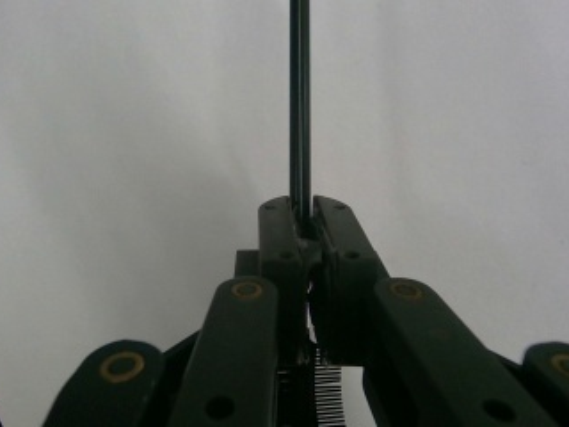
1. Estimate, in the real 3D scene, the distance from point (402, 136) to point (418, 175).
18 mm
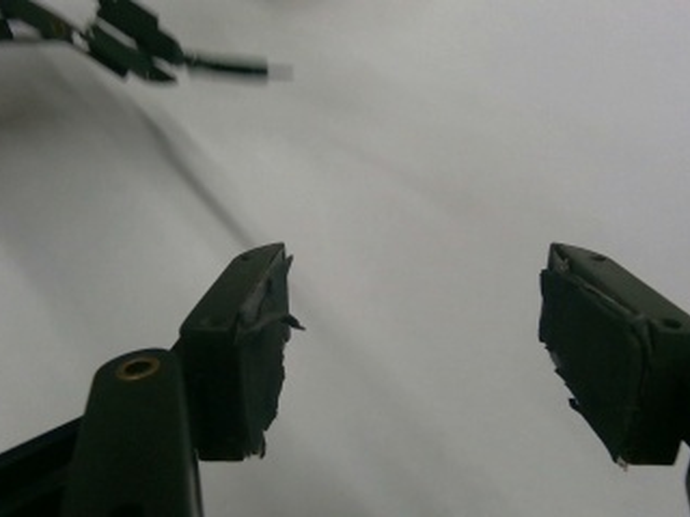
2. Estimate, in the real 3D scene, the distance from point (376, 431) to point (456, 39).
234 mm
